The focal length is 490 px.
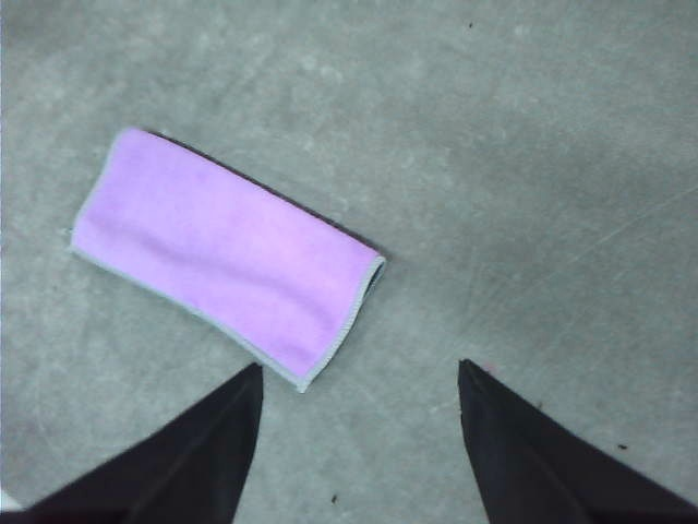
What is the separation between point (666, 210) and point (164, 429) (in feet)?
1.169

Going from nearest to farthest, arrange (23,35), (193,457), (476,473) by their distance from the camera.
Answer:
1. (193,457)
2. (476,473)
3. (23,35)

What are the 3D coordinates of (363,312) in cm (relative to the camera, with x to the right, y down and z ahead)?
(0.4, 3.8, 36.0)

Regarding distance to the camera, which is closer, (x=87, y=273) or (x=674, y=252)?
(x=674, y=252)

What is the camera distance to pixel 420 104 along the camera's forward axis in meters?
0.392

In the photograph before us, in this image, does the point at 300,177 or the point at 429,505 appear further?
the point at 300,177

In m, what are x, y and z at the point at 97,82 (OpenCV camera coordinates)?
(-0.238, -0.163, 0.453)

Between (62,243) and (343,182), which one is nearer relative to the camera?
(343,182)

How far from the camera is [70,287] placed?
15.90 inches

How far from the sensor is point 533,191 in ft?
1.175

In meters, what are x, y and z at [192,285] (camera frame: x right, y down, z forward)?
(-0.126, 0.019, 0.375)

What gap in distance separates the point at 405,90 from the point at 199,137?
178mm

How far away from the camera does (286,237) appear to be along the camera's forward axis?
1.230ft

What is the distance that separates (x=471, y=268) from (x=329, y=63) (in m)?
0.210

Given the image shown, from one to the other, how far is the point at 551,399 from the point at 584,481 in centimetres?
27.0

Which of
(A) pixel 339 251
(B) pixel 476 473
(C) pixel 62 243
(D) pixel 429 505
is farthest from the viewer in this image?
(C) pixel 62 243

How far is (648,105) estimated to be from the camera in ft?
1.182

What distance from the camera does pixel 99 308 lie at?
1.295 feet

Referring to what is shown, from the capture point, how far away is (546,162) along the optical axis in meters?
0.362

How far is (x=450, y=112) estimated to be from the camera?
38.5 cm

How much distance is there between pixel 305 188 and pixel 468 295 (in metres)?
0.152

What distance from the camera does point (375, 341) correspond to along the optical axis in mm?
352

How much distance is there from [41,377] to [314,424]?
8.74 inches
